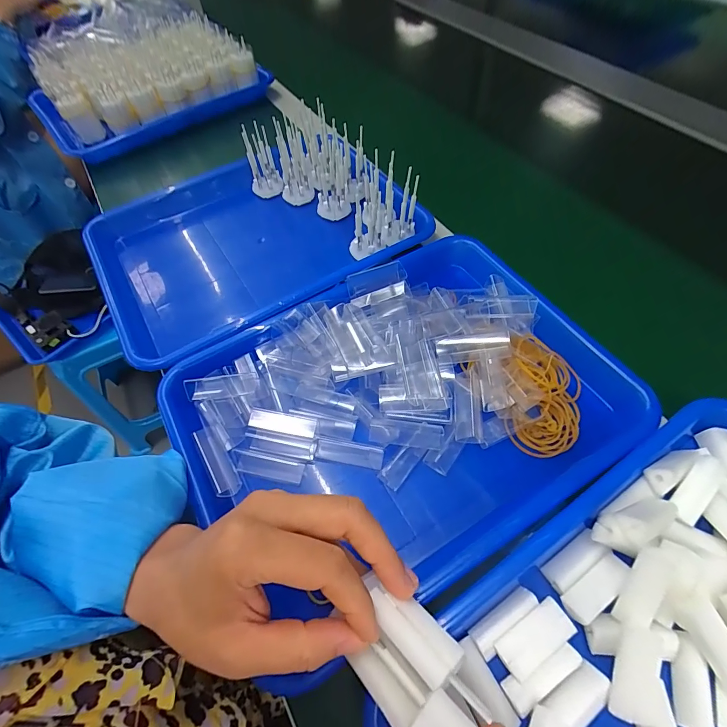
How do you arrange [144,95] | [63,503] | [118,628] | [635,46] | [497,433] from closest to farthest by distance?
[118,628] → [63,503] → [497,433] → [144,95] → [635,46]

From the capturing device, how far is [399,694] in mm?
161

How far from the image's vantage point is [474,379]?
29.8cm

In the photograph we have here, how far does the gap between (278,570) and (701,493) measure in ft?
0.879

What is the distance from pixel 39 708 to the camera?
14.9 cm

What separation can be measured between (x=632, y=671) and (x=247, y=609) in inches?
8.26

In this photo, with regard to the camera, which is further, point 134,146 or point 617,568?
point 134,146

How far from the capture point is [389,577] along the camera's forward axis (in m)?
0.175

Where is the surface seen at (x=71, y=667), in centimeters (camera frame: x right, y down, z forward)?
(-13.1, 13.6, 16.7)

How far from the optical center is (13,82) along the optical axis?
0.765 metres

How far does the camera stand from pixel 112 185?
0.538m

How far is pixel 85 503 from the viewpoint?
0.209 m

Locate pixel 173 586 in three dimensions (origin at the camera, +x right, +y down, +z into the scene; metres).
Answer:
(-0.089, 0.105, 0.176)

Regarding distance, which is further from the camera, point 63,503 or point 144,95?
point 144,95

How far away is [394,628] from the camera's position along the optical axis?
0.169 m

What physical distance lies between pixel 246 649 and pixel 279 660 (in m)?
0.015

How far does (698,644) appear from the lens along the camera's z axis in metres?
0.212

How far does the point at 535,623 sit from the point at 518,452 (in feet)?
0.359

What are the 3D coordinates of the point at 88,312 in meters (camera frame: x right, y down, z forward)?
(-0.622, -0.115, 0.844)

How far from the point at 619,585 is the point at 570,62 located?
121.0 cm

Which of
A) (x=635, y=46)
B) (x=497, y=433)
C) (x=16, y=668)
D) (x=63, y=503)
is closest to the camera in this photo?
(x=16, y=668)

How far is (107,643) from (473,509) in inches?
8.92
